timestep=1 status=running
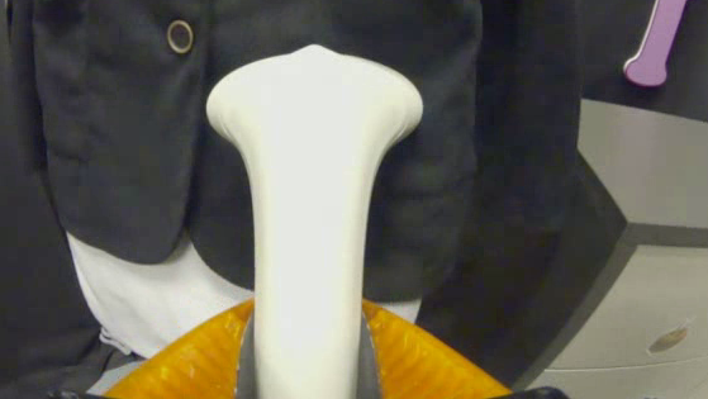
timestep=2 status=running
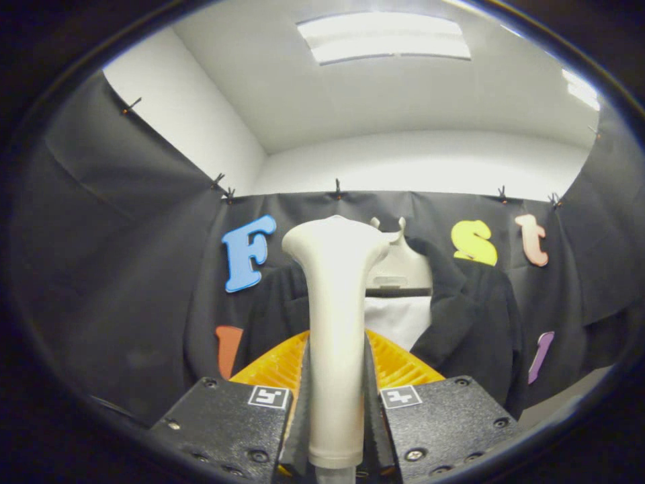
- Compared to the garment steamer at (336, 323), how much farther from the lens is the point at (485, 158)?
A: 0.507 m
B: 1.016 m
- B
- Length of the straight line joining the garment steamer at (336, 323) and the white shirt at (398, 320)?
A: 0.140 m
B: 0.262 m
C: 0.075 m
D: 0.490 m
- A
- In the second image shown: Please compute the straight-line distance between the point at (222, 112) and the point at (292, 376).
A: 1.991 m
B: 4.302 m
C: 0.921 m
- A
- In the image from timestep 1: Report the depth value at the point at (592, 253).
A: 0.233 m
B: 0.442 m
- A
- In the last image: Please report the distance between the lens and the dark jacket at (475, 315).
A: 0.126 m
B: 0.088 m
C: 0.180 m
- C
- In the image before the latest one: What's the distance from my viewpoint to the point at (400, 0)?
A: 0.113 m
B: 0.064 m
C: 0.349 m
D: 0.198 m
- D
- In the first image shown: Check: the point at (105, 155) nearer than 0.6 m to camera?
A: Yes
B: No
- A
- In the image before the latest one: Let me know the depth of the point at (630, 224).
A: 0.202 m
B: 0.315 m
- A
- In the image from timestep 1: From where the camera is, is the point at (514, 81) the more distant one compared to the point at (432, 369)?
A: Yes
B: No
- A
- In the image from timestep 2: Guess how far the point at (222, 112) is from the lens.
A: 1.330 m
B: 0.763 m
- A
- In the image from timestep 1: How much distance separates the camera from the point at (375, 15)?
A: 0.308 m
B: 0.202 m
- B
